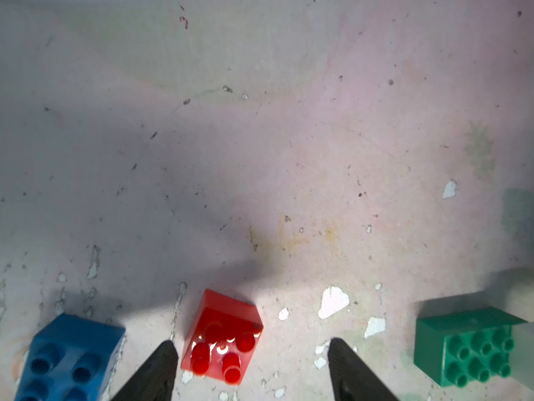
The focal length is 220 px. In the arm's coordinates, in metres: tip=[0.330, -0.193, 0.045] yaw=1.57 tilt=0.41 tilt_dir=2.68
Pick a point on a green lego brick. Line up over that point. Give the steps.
Green lego brick: pixel (464, 344)
Spot straight below the gripper: (247, 324)
Gap right in the image: about 0.130 m
Gap up in the image: about -0.026 m
Image right, in the arm's axes = (cos(yaw), sin(yaw)) = (cos(1.57), sin(1.57)) = (0.001, 1.000)
Image up, in the arm's axes = (-sin(yaw), cos(yaw)) = (-1.000, 0.001)
Move = gap right * image right + gap up * image up = 0.130 * (0.001, 1.000) + (-0.026) * (-1.000, 0.001) = (0.026, 0.130) m
New position = tip + move = (0.330, -0.193) + (0.026, 0.130) = (0.356, -0.063) m
Distance to move = sqrt(0.026^2 + 0.130^2) = 0.133 m
Lined up already (within 0.02 m)? 0.133 >= 0.02, so no
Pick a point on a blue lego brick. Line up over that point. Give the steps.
Blue lego brick: pixel (75, 346)
Spot straight below the gripper: (247, 324)
Gap right in the image: about -0.075 m
Gap up in the image: about -0.003 m
Image right, in the arm's axes = (cos(yaw), sin(yaw)) = (cos(1.57), sin(1.57)) = (0.001, 1.000)
Image up, in the arm's axes = (-sin(yaw), cos(yaw)) = (-1.000, 0.001)
Move = gap right * image right + gap up * image up = -0.075 * (0.001, 1.000) + (-0.003) * (-1.000, 0.001) = (0.003, -0.075) m
New position = tip + move = (0.330, -0.193) + (0.003, -0.075) = (0.333, -0.268) m
Distance to move = sqrt(0.003^2 + (-0.075)^2) = 0.075 m
Lined up already (within 0.02 m)? 0.075 >= 0.02, so no
